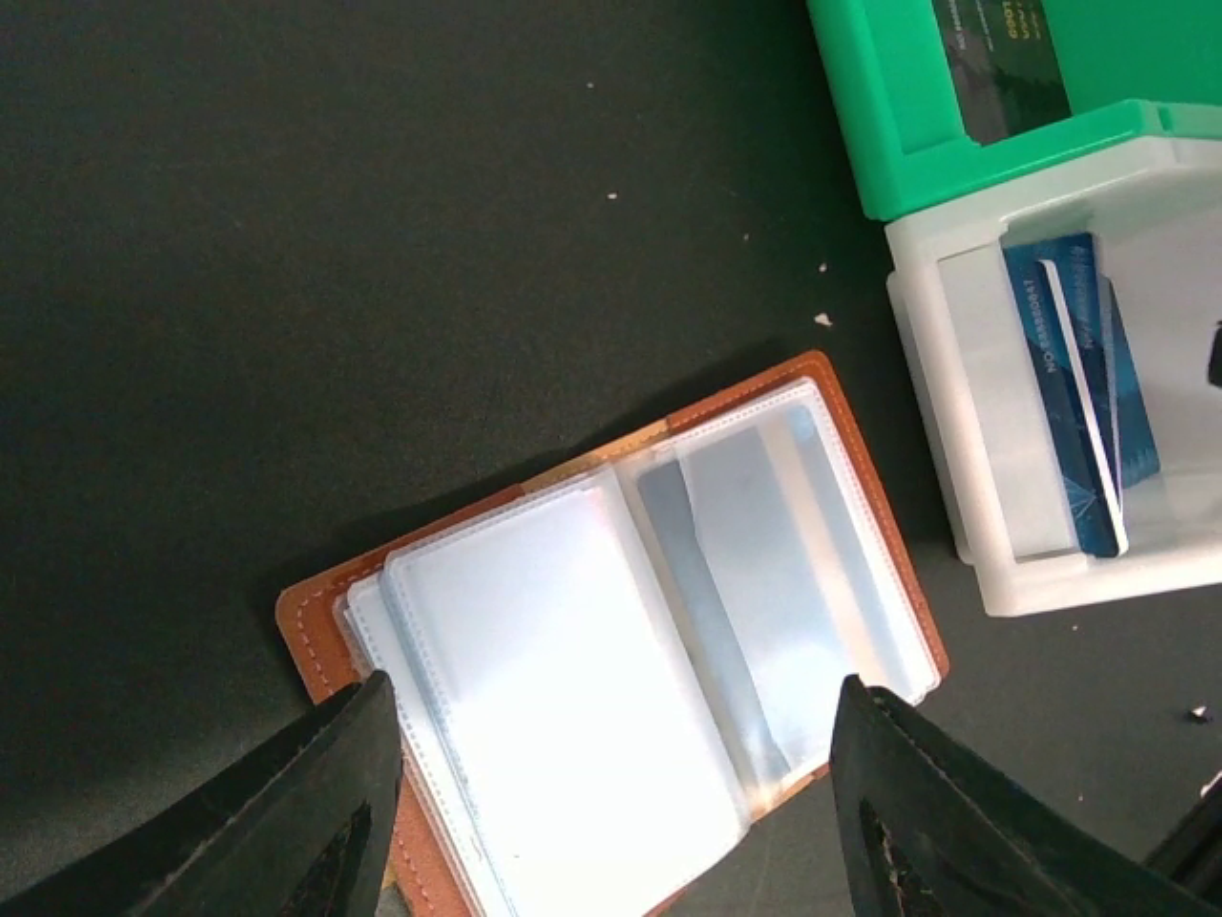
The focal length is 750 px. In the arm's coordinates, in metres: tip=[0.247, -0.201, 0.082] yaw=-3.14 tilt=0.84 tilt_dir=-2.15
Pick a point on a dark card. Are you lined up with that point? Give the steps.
Dark card: pixel (995, 39)
Going straight down, the gripper lands at: (451, 689)
Gap right in the picture ≈ 0.208 m
Gap up in the picture ≈ 0.246 m
Picture right, in the arm's axes = (cos(yaw), sin(yaw)) = (cos(-3.14), sin(-3.14)) = (-1.000, -0.002)
Picture up, in the arm's axes = (-sin(yaw), cos(yaw)) = (0.002, -1.000)
Move = gap right * picture right + gap up * picture up = 0.208 * (-1.000, -0.002) + 0.246 * (0.002, -1.000) = (-0.208, -0.246) m
Target = tip + move = (0.247, -0.201) + (-0.208, -0.246) = (0.039, -0.447) m
Length of the move = sqrt((-0.208)^2 + (-0.246)^2) = 0.322 m
Lined up (within 0.02 m)? 0.322 >= 0.02, so no
